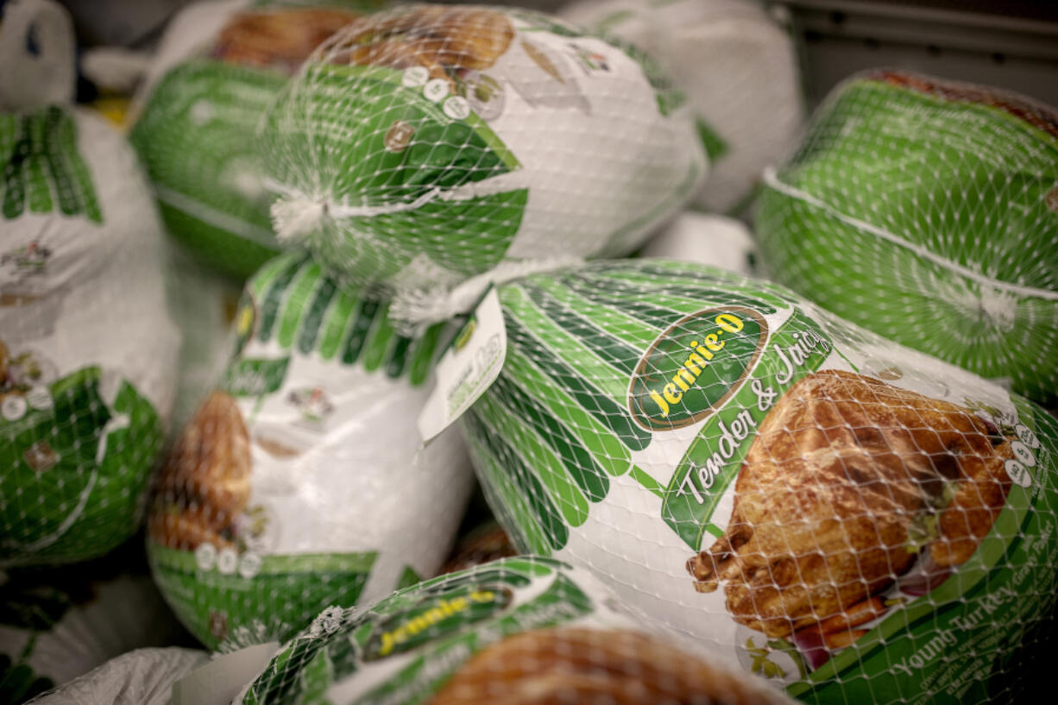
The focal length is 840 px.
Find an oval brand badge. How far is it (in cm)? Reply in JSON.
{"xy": [695, 367], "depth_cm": 43.9}
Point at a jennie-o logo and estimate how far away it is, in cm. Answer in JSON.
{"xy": [435, 619], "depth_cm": 37.5}
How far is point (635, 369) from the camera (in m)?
0.45
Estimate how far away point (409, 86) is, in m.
0.49
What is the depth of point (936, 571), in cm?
39.5
